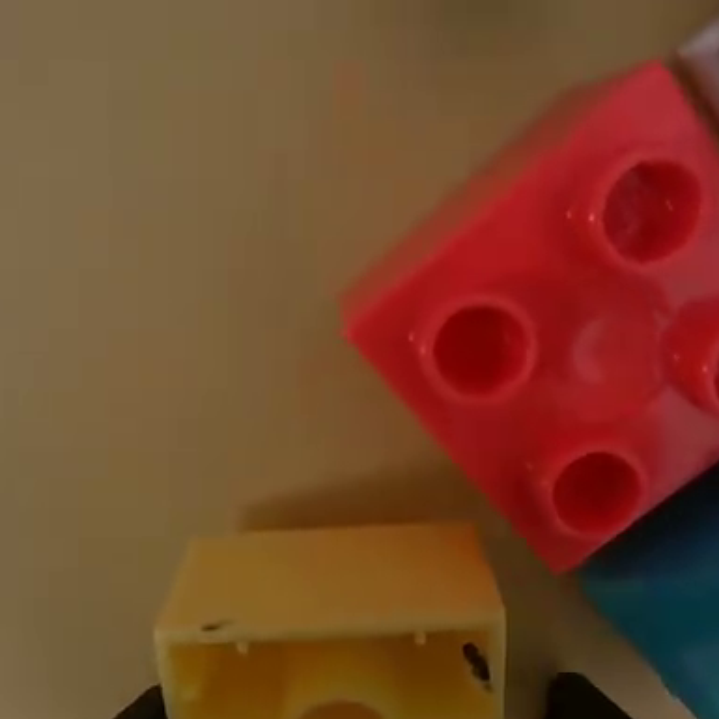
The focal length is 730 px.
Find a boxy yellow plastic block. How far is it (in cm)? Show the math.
Position in the image: (331, 576)
Endpoints: (167, 709), (503, 709)
Apparent size = 503 - 167 = 336 px
Real size ≈ 3.3 cm
Distance = focal length · real size / apparent size = 730 · 3.3 / 336 = 7.2 cm
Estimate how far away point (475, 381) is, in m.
0.061
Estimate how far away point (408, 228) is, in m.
0.077
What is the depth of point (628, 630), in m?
0.079
